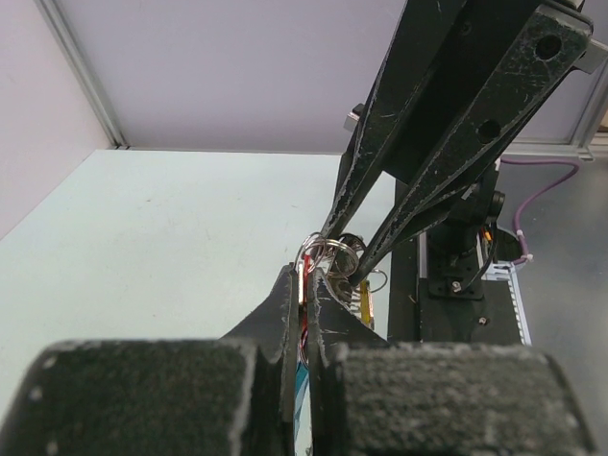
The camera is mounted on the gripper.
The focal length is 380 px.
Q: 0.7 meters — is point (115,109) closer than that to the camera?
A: Nope
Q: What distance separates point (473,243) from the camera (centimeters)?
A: 52.5
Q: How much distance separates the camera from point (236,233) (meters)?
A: 0.641
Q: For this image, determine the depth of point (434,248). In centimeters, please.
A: 54.4
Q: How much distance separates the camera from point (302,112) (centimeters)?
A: 81.3
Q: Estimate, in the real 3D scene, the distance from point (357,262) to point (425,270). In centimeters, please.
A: 40.6
